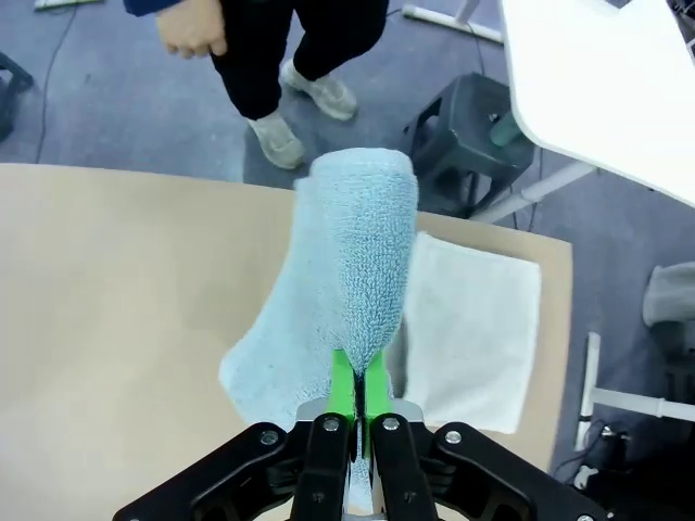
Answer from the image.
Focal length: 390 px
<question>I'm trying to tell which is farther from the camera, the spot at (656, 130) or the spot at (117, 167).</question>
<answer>It's the spot at (117, 167).</answer>
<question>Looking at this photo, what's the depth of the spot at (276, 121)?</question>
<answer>Looks like 45.2 inches.</answer>
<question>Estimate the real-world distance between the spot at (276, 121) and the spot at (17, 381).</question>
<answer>About 40.5 inches apart.</answer>
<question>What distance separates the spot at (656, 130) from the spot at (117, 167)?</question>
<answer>I'd say 60.8 inches.</answer>
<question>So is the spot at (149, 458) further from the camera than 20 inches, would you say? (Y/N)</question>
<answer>N</answer>
